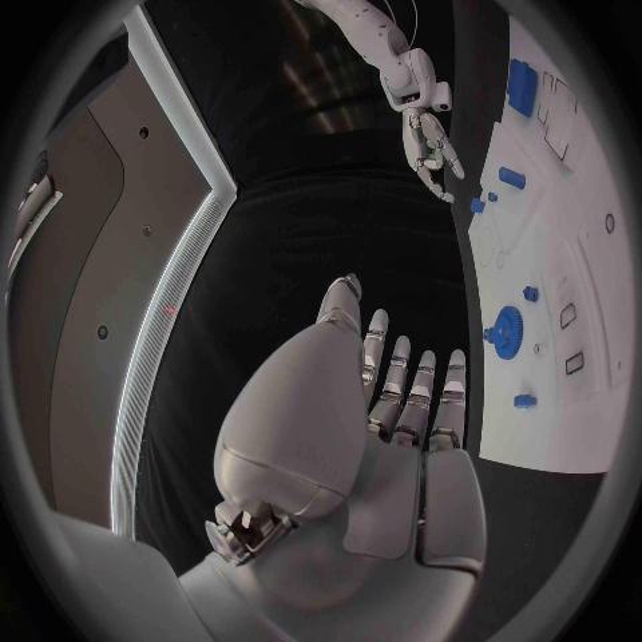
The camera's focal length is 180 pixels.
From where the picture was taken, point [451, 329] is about 50.2 centimetres away.
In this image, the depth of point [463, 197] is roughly 31.9 centimetres.
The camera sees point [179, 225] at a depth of 109.3 centimetres.
